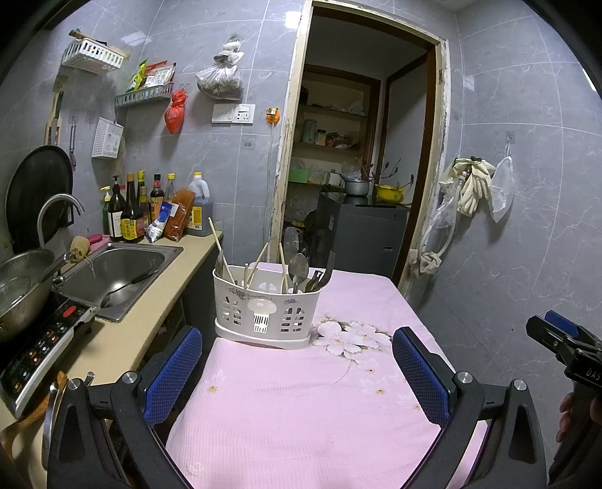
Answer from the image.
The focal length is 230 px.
**Question:** Point to the white plastic utensil caddy, then give the depth in millimeters.
**Answer:** [265, 307], 369 mm

**Question:** Find an open doorway and give the pixel.
**Answer:** [358, 169]

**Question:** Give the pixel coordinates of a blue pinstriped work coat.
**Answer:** Not found

**Question:** From where this photo was taken, how far away is pixel [209, 401]?
**Answer:** Approx. 278 mm

**Question:** Which one is more in the foreground, pixel [338, 267] or the pink flowered tablecloth at [301, 406]?
**Answer:** The pink flowered tablecloth at [301, 406]

